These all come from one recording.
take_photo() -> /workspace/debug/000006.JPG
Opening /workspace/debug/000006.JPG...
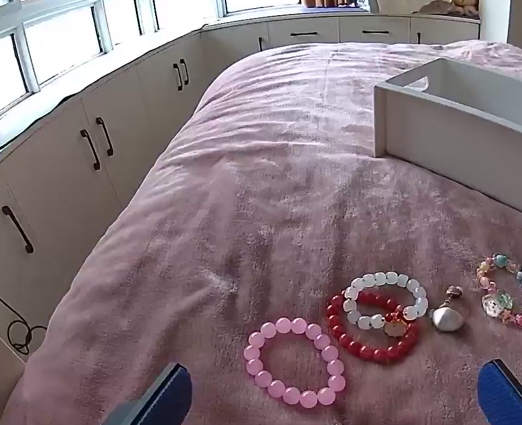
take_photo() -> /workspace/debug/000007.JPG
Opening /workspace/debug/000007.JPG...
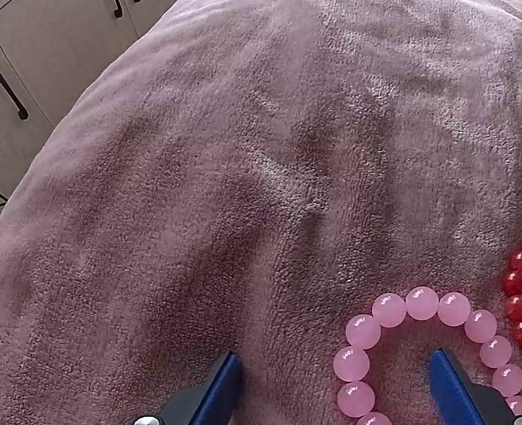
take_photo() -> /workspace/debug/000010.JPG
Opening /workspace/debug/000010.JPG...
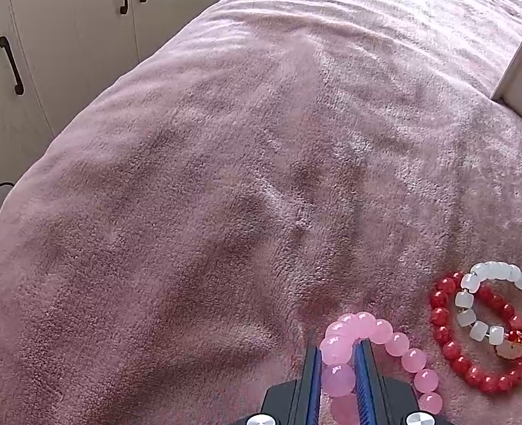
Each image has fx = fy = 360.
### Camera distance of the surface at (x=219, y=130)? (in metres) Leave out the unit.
0.219

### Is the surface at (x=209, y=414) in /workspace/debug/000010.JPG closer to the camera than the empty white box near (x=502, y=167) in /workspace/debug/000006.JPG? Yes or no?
Yes

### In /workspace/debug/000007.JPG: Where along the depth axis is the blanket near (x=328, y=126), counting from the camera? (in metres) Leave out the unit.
0.151

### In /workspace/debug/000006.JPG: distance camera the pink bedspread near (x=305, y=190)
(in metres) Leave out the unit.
0.382

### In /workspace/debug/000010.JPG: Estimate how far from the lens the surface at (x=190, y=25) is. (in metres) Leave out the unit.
0.361

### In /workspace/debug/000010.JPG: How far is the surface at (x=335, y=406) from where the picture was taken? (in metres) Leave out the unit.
0.115

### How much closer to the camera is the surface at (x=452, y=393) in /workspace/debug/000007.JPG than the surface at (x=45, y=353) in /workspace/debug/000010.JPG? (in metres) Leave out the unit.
0.054

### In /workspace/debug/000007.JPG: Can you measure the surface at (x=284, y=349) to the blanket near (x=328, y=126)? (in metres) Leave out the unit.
0.095

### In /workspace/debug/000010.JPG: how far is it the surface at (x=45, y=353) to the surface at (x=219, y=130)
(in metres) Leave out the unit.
0.158

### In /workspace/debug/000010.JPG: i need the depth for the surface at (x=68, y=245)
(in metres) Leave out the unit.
0.167

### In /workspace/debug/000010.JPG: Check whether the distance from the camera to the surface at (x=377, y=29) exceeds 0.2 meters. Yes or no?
Yes

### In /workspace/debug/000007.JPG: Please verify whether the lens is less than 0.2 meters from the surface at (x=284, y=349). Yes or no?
Yes

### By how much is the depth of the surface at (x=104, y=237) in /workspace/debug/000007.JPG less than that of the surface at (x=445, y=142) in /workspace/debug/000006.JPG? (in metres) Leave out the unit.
0.210

